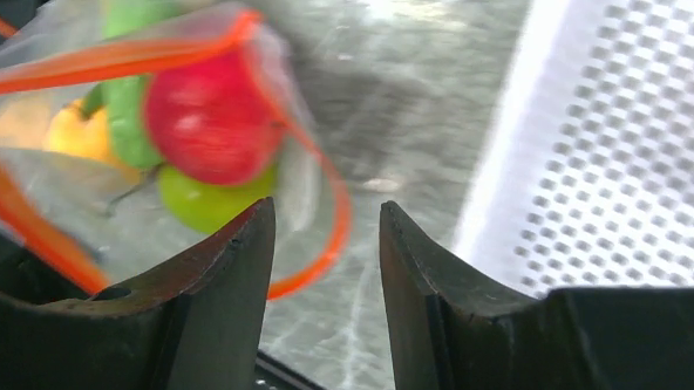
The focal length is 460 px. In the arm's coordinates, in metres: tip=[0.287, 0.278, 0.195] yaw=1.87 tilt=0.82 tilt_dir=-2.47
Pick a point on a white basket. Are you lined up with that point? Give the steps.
White basket: at (587, 195)
Spot straight below the gripper: (432, 151)
Error right in the picture ≈ 0.096 m
Error up in the picture ≈ -0.023 m
Picture right, in the arm's axes = (cos(yaw), sin(yaw)) = (cos(1.87), sin(1.87)) = (-0.295, 0.956)
Picture up, in the arm's axes = (-sin(yaw), cos(yaw)) = (-0.956, -0.295)
Move = error right × picture right + error up × picture up = 0.096 × (-0.295, 0.956) + (-0.023) × (-0.956, -0.295) = (-0.006, 0.099) m
New position = tip + move = (0.287, 0.278) + (-0.006, 0.099) = (0.281, 0.377) m
Length of the move = √((-0.006)² + 0.099²) = 0.099 m
Lined up (within 0.02 m)? 0.099 ≥ 0.02, so no
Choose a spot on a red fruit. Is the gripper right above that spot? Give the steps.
Red fruit: at (210, 122)
Spot straight below the gripper: (432, 151)
Error right in the picture ≈ -0.076 m
Error up in the picture ≈ 0.025 m
Picture right, in the arm's axes = (cos(yaw), sin(yaw)) = (cos(1.87), sin(1.87)) = (-0.295, 0.956)
Picture up, in the arm's axes = (-sin(yaw), cos(yaw)) = (-0.956, -0.295)
Move = error right × picture right + error up × picture up = -0.076 × (-0.295, 0.956) + 0.025 × (-0.956, -0.295) = (-0.001, -0.080) m
New position = tip + move = (0.287, 0.278) + (-0.001, -0.080) = (0.286, 0.198) m
Length of the move = √((-0.001)² + (-0.080)²) = 0.080 m
Lined up (within 0.02 m)? 0.080 ≥ 0.02, so no
